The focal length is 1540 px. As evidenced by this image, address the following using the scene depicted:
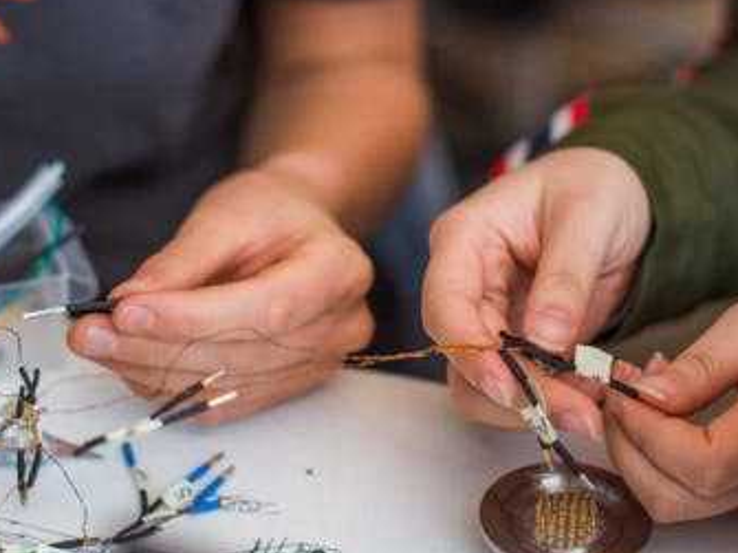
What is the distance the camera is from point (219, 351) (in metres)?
0.74

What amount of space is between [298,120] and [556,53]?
150cm

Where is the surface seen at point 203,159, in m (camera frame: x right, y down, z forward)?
(-0.12, -0.08, 1.10)

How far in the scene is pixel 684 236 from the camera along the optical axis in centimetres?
78

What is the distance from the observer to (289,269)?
0.77 metres

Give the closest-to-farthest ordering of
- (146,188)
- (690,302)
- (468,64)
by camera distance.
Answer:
1. (690,302)
2. (146,188)
3. (468,64)

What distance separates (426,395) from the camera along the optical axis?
0.77 m

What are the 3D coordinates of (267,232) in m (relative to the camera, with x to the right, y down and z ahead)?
(-0.05, -0.02, 0.81)

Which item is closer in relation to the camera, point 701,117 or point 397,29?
point 701,117

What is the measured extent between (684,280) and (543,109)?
1705 mm

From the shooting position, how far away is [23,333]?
2.51 ft

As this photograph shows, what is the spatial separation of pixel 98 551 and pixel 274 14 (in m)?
0.55

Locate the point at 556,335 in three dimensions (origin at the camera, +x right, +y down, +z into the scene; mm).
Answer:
(83, 26, 682)

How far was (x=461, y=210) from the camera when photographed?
0.75 meters

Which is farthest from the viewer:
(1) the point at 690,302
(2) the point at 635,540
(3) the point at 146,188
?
(3) the point at 146,188

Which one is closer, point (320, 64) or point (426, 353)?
point (426, 353)

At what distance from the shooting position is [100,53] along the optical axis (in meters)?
0.98

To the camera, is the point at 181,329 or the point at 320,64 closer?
the point at 181,329

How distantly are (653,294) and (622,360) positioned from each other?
0.22 feet

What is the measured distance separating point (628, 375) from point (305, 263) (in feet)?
0.61

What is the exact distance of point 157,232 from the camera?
1.02 metres

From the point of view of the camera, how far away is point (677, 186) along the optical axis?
0.79 metres

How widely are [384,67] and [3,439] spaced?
0.50m
